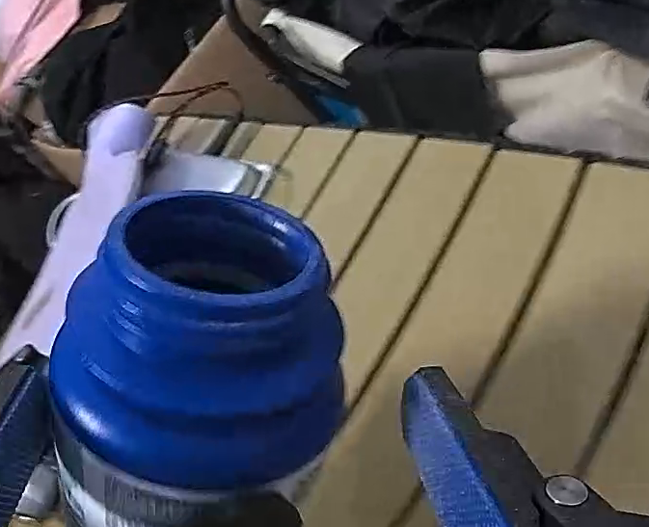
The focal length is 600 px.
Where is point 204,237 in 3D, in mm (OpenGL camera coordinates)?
(-26, 6, -127)

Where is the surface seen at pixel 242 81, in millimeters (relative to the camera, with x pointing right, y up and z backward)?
(-86, 198, -623)

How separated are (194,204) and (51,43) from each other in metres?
1.332

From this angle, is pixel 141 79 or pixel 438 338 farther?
pixel 141 79

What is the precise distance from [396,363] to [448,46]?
0.681ft

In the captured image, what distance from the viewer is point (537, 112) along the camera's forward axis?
1.021 feet

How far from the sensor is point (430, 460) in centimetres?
10.5

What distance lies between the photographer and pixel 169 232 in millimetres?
123

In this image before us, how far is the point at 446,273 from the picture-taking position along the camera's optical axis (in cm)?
29.4

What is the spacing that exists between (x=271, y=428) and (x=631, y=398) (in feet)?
0.543

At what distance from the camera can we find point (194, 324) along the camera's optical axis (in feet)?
0.316

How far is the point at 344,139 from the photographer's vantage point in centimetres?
40.2

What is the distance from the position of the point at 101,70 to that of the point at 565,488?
92.0 cm

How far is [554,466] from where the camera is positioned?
211mm

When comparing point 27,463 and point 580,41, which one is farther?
point 580,41

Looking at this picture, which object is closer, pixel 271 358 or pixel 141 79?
pixel 271 358

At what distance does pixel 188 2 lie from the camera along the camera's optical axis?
0.667 meters

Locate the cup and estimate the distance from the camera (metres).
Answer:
(196,359), 0.099 metres
